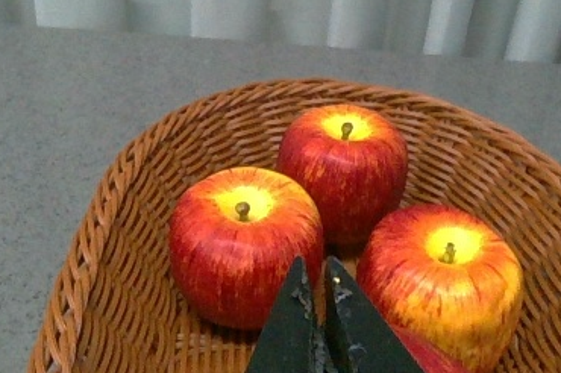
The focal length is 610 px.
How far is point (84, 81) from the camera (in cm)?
53.2
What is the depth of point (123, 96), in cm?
50.8
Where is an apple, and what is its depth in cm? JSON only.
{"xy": [240, 225], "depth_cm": 25.5}
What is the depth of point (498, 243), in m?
0.25
